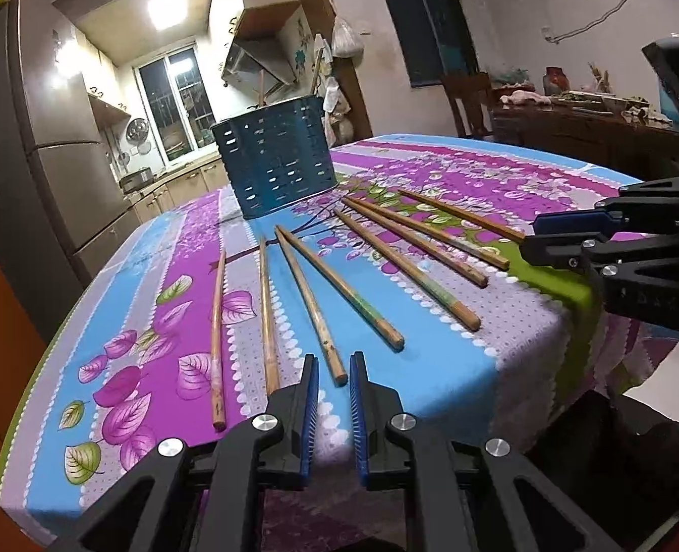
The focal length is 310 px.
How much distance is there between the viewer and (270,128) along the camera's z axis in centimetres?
36.3

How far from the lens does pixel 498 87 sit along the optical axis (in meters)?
1.662

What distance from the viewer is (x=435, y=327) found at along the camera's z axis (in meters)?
0.157

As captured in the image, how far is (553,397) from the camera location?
0.500 ft

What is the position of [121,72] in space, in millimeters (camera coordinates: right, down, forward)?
(-2416, -2304, 2260)

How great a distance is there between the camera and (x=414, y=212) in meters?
0.291

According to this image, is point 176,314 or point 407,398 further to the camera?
point 176,314

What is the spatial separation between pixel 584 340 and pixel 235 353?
0.218 metres

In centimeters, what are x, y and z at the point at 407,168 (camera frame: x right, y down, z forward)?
(10.4, -16.4, 44.7)

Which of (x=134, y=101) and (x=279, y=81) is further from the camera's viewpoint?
(x=134, y=101)

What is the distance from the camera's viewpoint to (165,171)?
284.1 cm

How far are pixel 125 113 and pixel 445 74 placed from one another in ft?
9.793

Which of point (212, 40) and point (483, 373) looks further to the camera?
point (212, 40)

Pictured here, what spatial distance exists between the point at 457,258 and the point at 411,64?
1.933 metres

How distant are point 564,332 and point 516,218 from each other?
5.25 inches

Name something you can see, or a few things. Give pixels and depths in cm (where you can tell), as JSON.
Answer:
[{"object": "flowered tablecloth", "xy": [147, 290], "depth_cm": 30.1}, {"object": "blue perforated utensil holder", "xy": [278, 157], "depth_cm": 38.4}, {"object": "wooden table", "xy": [586, 129]}, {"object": "fridge", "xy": [56, 164]}]

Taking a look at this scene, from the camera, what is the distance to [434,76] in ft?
5.576

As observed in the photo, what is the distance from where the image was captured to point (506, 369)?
0.403 ft
